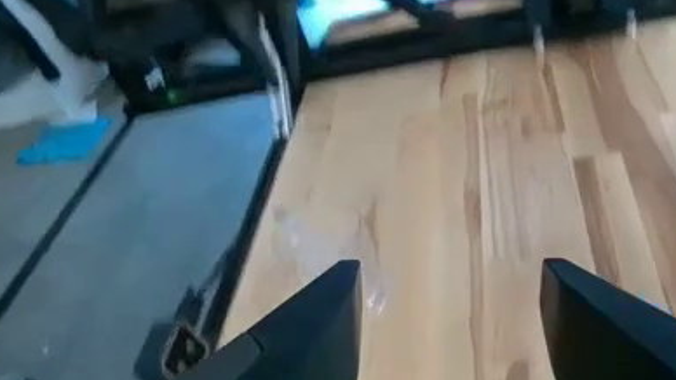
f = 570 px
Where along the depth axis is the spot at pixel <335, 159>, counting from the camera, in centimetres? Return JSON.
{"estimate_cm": 64.7}

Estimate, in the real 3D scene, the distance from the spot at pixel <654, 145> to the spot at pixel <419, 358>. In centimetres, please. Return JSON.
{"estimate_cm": 29.8}

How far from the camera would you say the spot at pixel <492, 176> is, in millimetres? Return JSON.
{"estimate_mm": 542}

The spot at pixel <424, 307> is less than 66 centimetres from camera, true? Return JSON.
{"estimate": true}

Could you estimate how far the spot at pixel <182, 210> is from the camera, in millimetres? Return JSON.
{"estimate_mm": 2231}

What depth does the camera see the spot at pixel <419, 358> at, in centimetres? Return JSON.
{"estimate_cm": 42.8}

